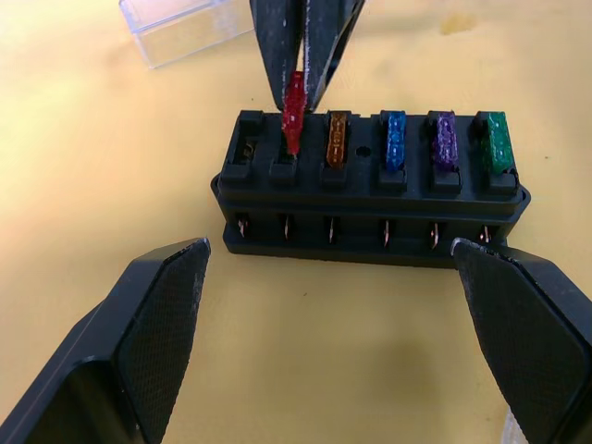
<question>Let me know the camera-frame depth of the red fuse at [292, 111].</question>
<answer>The depth is 10.7 centimeters.</answer>
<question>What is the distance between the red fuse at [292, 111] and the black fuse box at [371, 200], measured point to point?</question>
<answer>Around 3.5 centimeters.</answer>
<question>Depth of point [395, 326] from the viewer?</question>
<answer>Approximately 11.3 centimeters.</answer>
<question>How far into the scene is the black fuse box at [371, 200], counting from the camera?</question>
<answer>Depth: 11.1 centimeters.</answer>
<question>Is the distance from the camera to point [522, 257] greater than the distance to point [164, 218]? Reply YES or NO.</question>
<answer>NO</answer>
